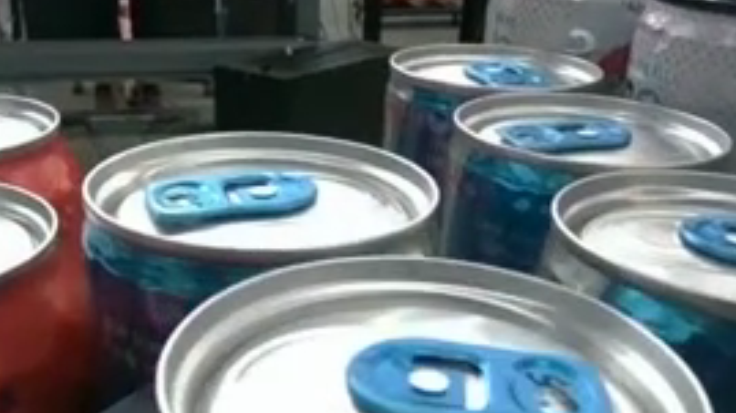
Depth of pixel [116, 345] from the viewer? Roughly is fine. Approx. 13 cm.
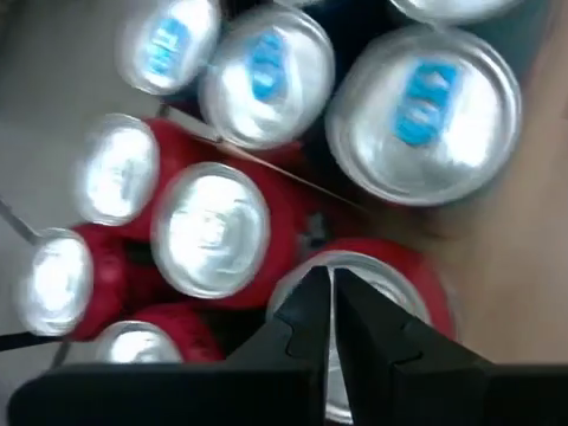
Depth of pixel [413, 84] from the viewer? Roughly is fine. Approx. 11 cm.
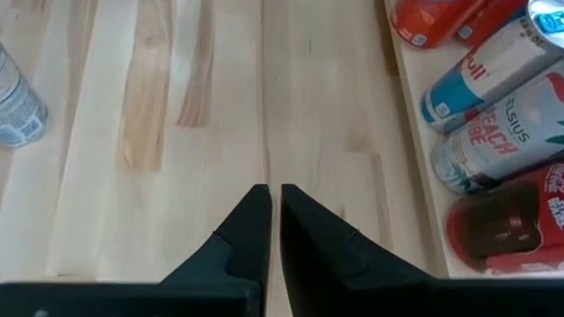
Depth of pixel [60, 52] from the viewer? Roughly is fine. Approx. 37 cm.
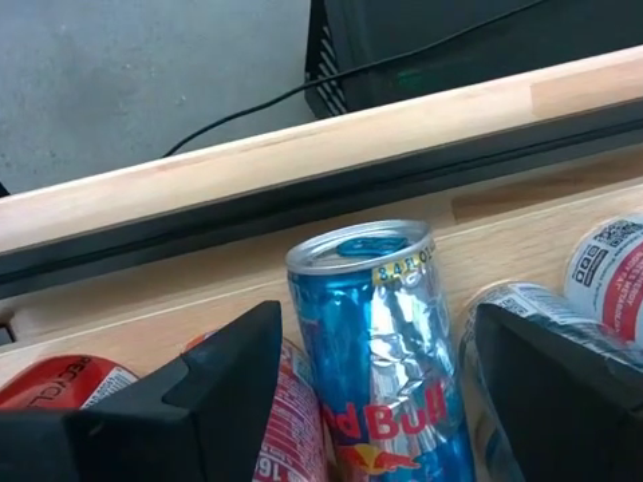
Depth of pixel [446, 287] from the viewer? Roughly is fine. Approx. 18 cm.
